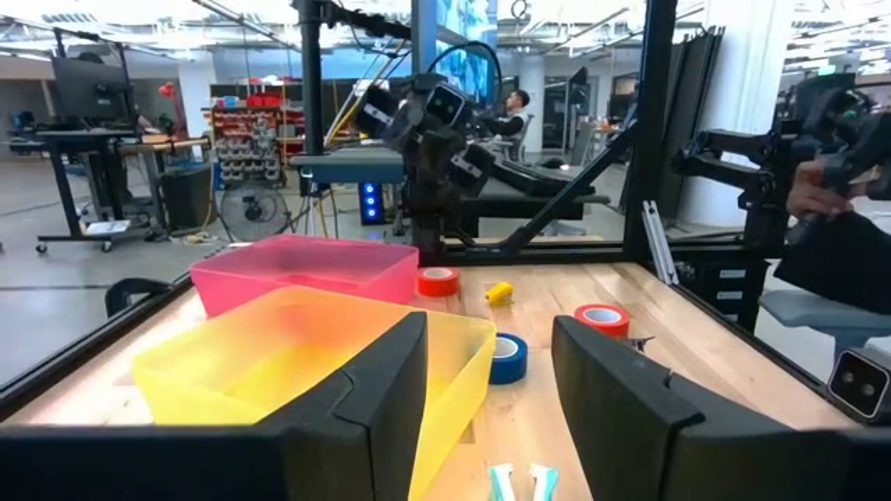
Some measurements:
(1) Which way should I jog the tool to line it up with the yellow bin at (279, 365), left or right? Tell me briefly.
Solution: In this image, the yellow bin at (279, 365) sits on the gripper's left.
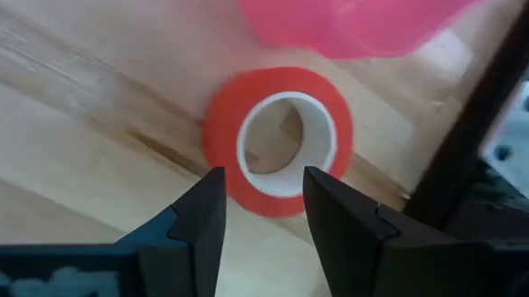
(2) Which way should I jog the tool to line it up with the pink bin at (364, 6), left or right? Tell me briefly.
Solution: In this image, the pink bin at (364, 6) sits on the gripper's right.
